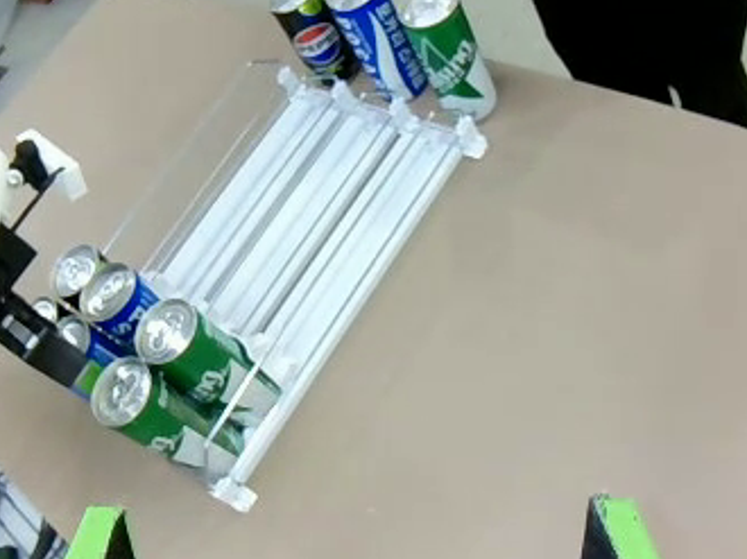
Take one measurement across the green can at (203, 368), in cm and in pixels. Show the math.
Physical span ≈ 5.3 cm
Edge pixels: (185, 392), (229, 335)
Span in pixels = √((229 - 185)² + (392 - 335)²) = 72 px
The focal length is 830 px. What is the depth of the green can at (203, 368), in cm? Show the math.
Depth = focal length × physical span / span in pixels = 830 × 5.3 / 72 = 61.1 cm
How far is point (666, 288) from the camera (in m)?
0.59
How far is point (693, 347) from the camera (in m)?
0.56
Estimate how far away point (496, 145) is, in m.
0.72
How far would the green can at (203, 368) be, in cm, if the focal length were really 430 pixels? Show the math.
Depth = focal length × physical span / span in pixels = 430 × 5.3 / 72 = 31.7 cm
